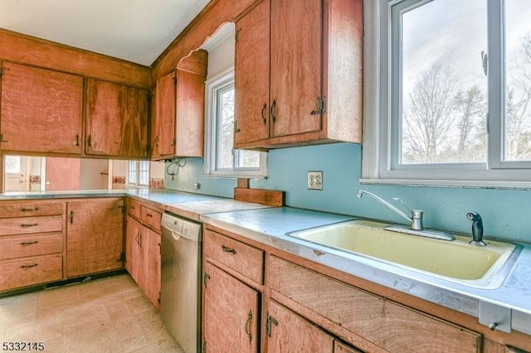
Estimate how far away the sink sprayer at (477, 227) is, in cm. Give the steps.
Endpoints: (474, 212), (478, 246)
Actual size ≈ 11.9 cm
Size in the image = √((478 − 474)² + (246 − 212)²) = 34 px
Focal length ≈ 270 px
Distance = focal length × actual size ÷ size in the image = 270 × 11.9 ÷ 34 = 94.5 cm
